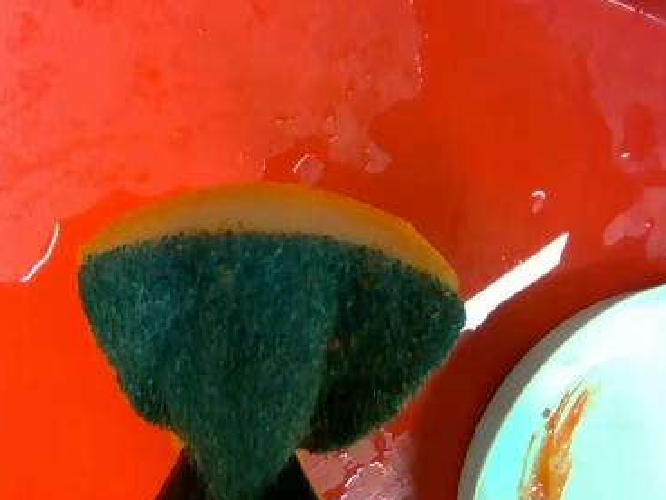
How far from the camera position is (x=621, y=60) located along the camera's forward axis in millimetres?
251

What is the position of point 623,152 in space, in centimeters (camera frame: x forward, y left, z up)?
(25.9, -11.6, 3.9)

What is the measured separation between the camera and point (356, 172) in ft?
0.704

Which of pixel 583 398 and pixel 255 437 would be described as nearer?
pixel 255 437

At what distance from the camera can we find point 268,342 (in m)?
0.076

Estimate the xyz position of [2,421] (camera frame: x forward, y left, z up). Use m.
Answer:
(0.177, 0.109, -0.057)

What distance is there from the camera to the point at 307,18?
200mm

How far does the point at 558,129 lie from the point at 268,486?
0.210m

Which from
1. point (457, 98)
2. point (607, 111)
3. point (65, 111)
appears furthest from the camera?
point (607, 111)

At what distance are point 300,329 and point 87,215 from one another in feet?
0.420

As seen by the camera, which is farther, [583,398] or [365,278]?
[583,398]

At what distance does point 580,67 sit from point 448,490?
177 mm

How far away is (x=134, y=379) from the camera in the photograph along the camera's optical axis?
7.9cm

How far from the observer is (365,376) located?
3.34 inches

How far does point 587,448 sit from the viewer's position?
0.277 meters

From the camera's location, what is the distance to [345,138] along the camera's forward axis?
0.211 meters

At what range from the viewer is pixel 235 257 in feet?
0.253

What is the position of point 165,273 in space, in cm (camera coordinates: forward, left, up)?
(7.7, 2.3, -0.3)

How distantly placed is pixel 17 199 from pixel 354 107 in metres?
0.117

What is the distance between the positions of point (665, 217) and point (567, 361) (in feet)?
0.246

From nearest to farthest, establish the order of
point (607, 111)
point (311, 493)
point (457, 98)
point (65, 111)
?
point (311, 493), point (65, 111), point (457, 98), point (607, 111)

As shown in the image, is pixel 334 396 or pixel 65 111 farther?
pixel 65 111

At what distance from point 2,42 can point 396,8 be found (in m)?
0.130
